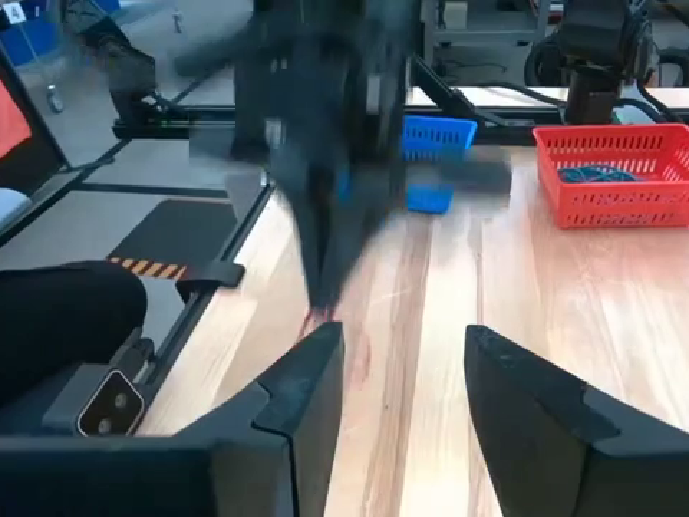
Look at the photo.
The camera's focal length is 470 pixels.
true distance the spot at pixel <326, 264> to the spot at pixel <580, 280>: 24.4cm
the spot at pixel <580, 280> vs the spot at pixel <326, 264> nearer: the spot at pixel <326, 264>
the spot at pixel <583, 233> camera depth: 42.9cm
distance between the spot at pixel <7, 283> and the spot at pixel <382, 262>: 58.6cm
